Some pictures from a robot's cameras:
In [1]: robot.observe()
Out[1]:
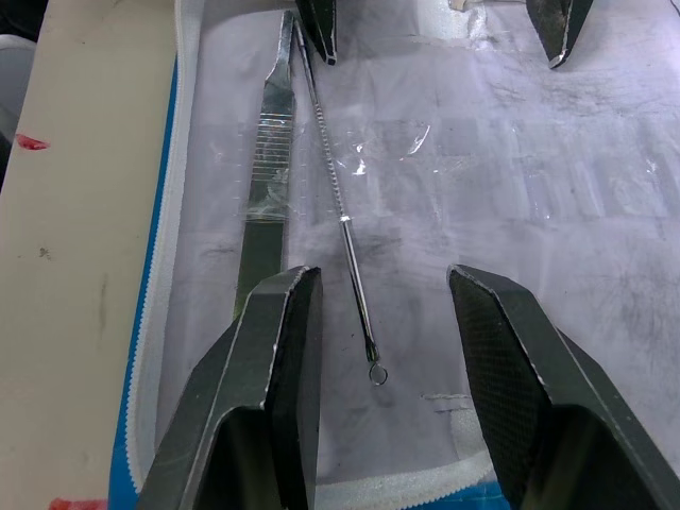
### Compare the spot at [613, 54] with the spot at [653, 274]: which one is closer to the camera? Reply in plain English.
Comparing how far the spot at [613, 54] and the spot at [653, 274] are from the camera, the nearer is the spot at [653, 274].

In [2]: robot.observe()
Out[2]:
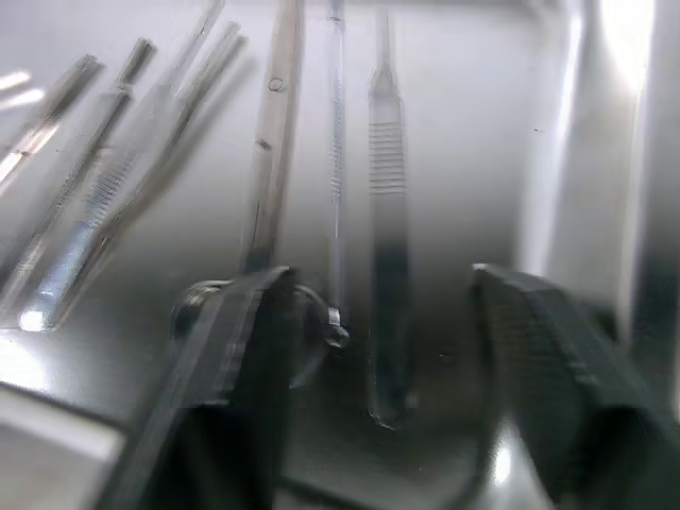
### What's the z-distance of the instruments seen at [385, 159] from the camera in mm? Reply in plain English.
The instruments seen at [385, 159] lies at roughly 118 mm from the camera.

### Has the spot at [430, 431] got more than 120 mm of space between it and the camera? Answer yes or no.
no

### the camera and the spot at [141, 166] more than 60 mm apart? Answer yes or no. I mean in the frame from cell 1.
yes

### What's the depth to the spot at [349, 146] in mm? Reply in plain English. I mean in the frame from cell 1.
The spot at [349, 146] lies at roughly 118 mm from the camera.

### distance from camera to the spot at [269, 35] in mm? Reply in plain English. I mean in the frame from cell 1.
In camera coordinates, the spot at [269, 35] has a depth of 131 mm.

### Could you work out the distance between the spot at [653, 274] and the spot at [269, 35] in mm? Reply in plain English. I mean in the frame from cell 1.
The spot at [269, 35] lies at a distance from the spot at [653, 274] of about 130 mm.

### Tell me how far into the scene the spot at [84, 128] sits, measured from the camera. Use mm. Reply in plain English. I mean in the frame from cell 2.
The camera is separated from the spot at [84, 128] by 140 mm.

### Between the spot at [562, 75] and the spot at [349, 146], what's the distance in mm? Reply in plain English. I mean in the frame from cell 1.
The vector from the spot at [562, 75] to the spot at [349, 146] has a length of 75 mm.

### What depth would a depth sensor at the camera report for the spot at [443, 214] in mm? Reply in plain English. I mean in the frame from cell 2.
Looking through the camera, the spot at [443, 214] is about 114 mm away.

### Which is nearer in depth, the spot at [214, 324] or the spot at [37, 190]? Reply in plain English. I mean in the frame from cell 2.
Out of the spot at [214, 324] and the spot at [37, 190], closest to the camera is the spot at [214, 324].

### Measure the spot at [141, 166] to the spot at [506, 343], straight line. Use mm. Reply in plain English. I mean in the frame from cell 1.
As the crow flies, the spot at [141, 166] to the spot at [506, 343] is 104 mm.

